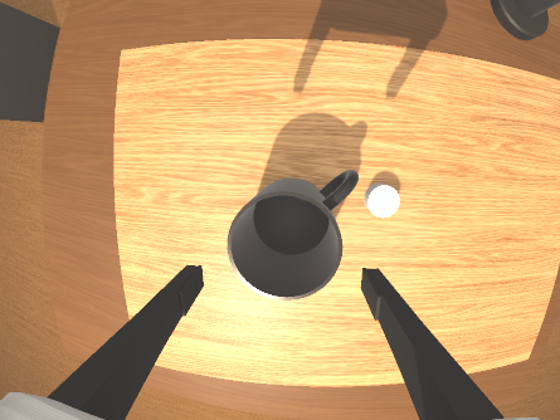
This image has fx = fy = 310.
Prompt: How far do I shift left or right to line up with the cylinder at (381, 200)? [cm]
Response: right 9.3

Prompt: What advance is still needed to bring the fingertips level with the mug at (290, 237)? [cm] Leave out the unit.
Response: 17.6

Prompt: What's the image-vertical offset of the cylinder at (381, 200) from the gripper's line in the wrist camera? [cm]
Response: up 0.8

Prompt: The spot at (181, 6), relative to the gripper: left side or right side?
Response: left

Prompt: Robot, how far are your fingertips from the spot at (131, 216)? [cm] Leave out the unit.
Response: 26.8

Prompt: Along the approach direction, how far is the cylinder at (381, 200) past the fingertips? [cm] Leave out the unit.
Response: 15.6

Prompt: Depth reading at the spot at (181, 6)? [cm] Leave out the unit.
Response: 30.3

